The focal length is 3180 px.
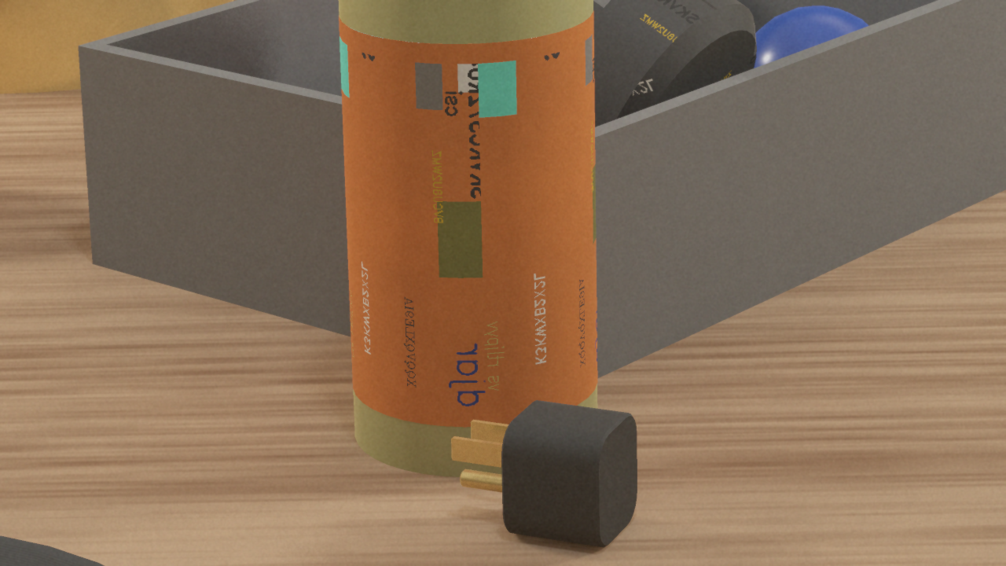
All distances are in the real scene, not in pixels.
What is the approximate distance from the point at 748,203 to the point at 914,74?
0.314 feet

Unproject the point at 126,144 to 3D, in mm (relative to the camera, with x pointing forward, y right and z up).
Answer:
(1029, -122, 45)

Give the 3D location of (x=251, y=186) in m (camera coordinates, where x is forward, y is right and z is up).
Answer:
(0.997, -0.079, 0.030)

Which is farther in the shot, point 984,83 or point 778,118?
point 984,83

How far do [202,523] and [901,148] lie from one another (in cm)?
31.4

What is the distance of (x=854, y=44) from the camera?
1.020 m

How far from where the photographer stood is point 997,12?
108.5 centimetres

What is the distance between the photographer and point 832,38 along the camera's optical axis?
43.55 inches

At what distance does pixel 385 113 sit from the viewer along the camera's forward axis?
0.851 m

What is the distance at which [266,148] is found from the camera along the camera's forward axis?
98.8cm

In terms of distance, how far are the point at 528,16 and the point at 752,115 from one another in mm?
161

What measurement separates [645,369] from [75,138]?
0.326 m

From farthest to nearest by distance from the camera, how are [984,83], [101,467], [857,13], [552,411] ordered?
[857,13] → [984,83] → [101,467] → [552,411]

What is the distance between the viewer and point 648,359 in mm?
962

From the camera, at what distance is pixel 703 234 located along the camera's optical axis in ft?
3.199

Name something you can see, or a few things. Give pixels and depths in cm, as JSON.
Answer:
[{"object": "plug", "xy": [558, 470], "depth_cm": 82.2}]

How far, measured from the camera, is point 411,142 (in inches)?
33.42

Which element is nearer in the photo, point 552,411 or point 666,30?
point 552,411
